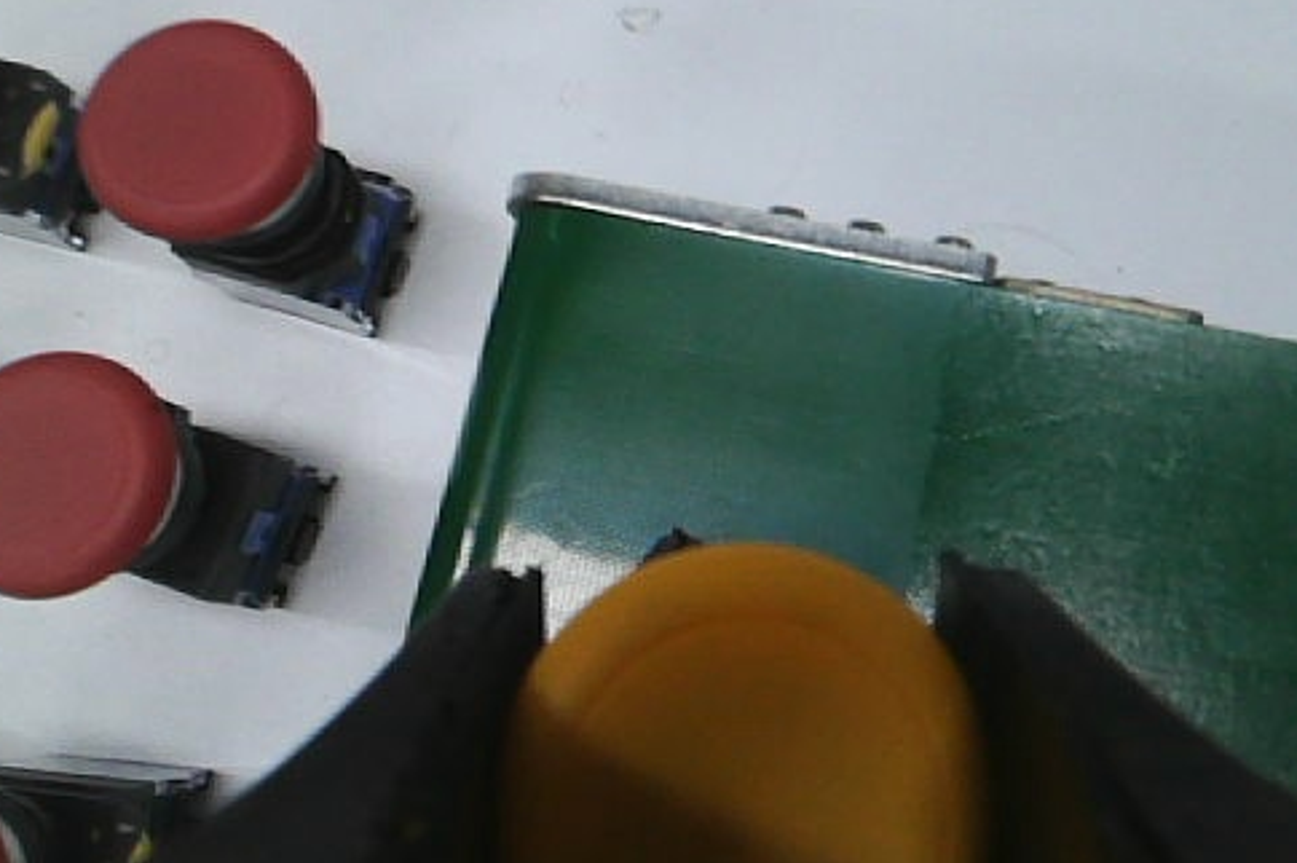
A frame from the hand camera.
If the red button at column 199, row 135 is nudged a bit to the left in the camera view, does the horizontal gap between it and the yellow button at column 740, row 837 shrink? no
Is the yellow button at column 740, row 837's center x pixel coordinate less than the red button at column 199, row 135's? no
